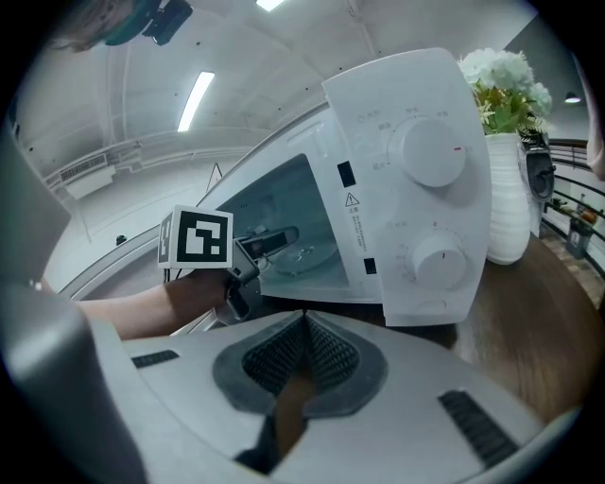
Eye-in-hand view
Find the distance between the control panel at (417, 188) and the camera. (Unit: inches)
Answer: ~3.0 inches
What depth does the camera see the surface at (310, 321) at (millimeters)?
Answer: ~95 millimeters
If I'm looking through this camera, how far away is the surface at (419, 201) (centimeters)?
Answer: ~7.9 centimeters
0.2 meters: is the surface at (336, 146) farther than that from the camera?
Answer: no
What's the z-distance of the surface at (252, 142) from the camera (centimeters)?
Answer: ~369.1 centimeters
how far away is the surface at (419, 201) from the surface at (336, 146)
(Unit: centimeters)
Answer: ~8.5 centimeters
